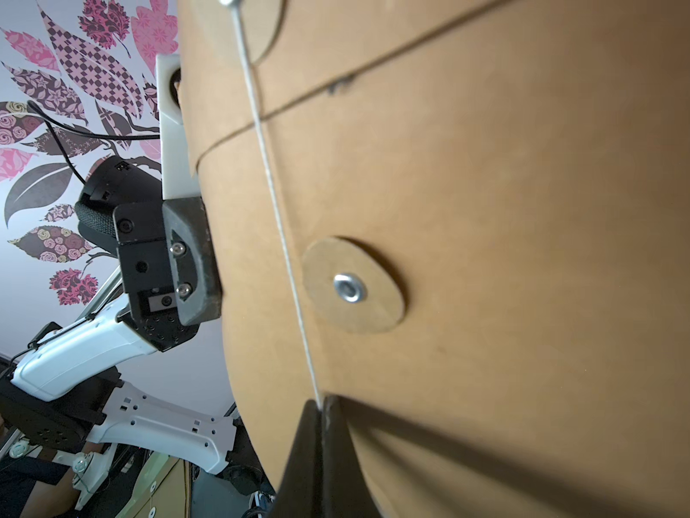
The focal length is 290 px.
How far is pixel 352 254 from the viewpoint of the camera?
2.52 inches

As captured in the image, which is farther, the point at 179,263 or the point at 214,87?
the point at 179,263

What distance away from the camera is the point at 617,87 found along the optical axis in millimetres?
38

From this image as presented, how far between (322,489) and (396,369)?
30mm

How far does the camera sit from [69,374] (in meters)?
0.299

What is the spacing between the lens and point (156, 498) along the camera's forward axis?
0.748m

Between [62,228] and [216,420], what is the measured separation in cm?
49.5

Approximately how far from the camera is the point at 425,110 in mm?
46

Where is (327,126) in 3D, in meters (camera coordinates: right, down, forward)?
(-0.003, -0.023, 0.053)

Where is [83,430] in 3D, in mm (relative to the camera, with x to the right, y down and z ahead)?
(-334, 203, 346)

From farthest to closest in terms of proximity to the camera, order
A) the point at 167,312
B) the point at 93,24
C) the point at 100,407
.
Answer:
1. the point at 93,24
2. the point at 100,407
3. the point at 167,312

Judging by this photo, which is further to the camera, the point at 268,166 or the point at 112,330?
the point at 112,330

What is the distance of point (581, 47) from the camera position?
0.125 feet

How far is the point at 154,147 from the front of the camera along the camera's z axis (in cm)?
59.6

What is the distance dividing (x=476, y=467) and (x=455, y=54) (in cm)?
8.1

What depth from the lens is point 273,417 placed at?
0.409ft

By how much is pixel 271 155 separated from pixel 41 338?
44.5 centimetres
